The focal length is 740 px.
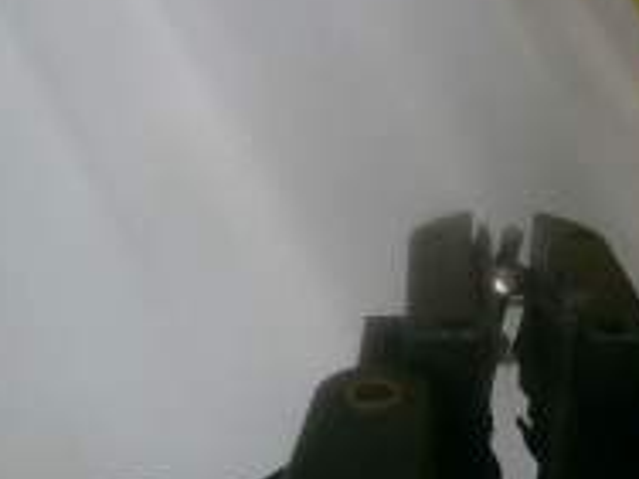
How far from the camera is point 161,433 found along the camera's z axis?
24.0 centimetres

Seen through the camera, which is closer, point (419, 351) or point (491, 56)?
point (419, 351)

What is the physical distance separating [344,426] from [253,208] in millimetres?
180

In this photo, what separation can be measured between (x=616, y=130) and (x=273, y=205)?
4.52 inches

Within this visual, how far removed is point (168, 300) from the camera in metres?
0.244

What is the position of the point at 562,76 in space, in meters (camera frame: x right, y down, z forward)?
(0.080, -0.054, 0.235)

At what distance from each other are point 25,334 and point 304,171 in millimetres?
101

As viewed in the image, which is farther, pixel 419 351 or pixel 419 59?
pixel 419 59

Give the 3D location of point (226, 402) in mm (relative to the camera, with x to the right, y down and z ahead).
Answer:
(-28, 51, 239)

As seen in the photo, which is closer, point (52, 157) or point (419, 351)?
point (419, 351)

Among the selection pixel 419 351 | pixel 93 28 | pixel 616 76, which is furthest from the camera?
pixel 93 28

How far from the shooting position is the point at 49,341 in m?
0.247

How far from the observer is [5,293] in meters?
0.249

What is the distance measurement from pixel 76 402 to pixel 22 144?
0.084 metres

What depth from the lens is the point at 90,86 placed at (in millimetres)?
252

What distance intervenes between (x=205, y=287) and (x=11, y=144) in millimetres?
78

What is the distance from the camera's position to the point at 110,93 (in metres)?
0.251

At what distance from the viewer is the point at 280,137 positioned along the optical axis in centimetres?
24.4

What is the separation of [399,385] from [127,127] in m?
0.197

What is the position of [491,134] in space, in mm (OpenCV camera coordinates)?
(56, -34, 237)

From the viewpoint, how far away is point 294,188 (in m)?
0.242

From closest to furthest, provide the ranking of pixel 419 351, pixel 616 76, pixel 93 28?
pixel 419 351
pixel 616 76
pixel 93 28

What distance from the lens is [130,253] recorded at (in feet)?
0.808
